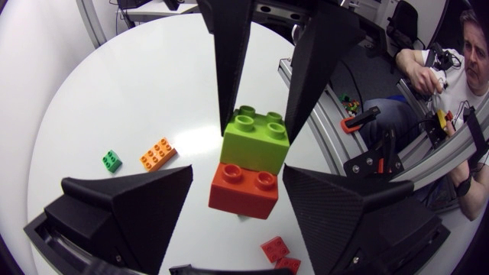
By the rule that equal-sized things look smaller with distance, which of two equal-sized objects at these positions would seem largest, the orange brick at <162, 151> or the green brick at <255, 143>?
The green brick.
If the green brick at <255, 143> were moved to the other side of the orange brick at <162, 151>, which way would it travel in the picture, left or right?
Left.
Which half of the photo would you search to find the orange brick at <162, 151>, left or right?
Left.
